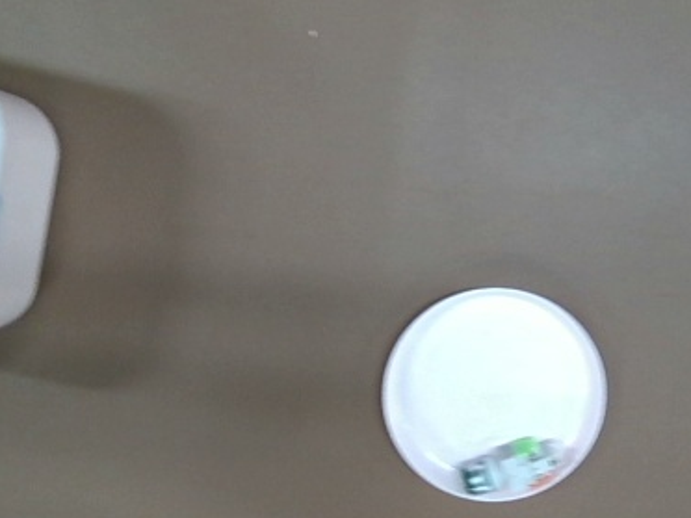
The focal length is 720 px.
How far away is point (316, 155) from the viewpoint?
0.608 metres

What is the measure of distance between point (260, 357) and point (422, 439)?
0.156m

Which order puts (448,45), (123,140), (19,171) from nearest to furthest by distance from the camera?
1. (19,171)
2. (448,45)
3. (123,140)

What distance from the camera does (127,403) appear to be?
2.116 feet

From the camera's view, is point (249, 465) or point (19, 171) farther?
point (249, 465)

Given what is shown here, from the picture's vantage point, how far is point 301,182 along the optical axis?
61.2 cm

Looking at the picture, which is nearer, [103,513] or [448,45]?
[448,45]

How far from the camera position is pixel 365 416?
2.038 feet

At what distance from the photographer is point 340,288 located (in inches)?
24.21

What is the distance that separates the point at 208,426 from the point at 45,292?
0.596ft

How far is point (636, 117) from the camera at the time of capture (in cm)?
57.4

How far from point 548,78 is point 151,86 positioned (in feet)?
1.079

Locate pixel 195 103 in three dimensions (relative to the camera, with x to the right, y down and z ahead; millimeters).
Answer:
(-123, -129, 617)

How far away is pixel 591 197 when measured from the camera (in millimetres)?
583

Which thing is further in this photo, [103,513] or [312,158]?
[103,513]

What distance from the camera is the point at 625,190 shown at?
57.9 cm

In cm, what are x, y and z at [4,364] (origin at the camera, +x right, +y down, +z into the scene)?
(-29.7, 9.3, 65.5)

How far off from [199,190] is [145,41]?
129 mm

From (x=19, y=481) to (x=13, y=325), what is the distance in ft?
0.465

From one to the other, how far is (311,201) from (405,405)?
0.191 meters

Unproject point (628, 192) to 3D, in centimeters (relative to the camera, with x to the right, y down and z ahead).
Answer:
(23.5, -5.6, 57.9)

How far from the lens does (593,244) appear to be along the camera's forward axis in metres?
0.586

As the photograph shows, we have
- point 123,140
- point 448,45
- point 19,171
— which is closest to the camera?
point 19,171
